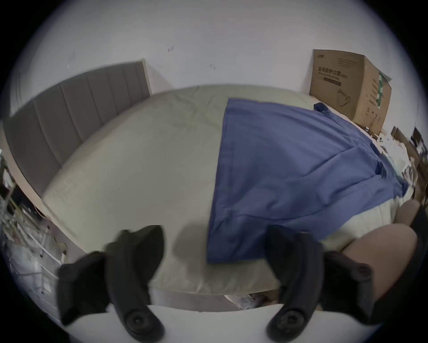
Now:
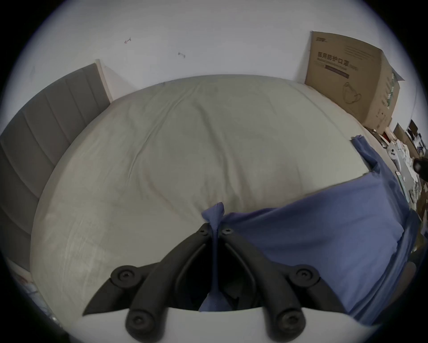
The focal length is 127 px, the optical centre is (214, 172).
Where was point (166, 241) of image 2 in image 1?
[221, 127]
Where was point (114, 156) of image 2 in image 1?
[181, 111]
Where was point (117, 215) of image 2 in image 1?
[192, 124]
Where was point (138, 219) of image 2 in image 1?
[206, 124]
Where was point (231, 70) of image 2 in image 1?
[250, 81]
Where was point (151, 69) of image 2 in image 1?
[188, 74]
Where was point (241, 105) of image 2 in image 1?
[254, 99]
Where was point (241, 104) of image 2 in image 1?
[255, 99]
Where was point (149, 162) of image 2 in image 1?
[207, 111]
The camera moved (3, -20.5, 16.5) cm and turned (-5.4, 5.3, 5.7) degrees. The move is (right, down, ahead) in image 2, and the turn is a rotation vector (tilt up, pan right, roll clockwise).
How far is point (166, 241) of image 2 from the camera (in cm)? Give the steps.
In image 1: (221, 127)
Lens distortion: too large to triangulate
Depth by eye ≈ 11.5 cm
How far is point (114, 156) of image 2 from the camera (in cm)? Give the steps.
In image 1: (181, 111)
Lens distortion: too large to triangulate
Depth by eye ≈ 20.6 cm
